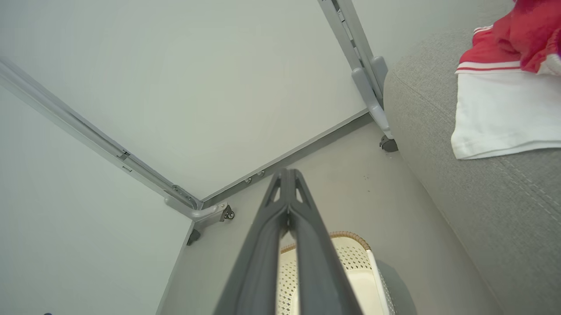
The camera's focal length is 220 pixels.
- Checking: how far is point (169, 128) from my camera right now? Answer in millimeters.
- ~872 millimeters.
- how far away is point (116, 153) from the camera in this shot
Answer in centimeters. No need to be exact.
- ~91 centimeters.
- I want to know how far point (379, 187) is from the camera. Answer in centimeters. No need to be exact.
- ~64 centimeters.
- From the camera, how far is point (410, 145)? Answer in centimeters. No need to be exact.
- ~38 centimeters.
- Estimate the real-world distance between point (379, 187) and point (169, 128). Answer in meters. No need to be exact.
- ~0.81 meters.
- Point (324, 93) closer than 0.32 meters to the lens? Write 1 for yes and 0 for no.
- 0
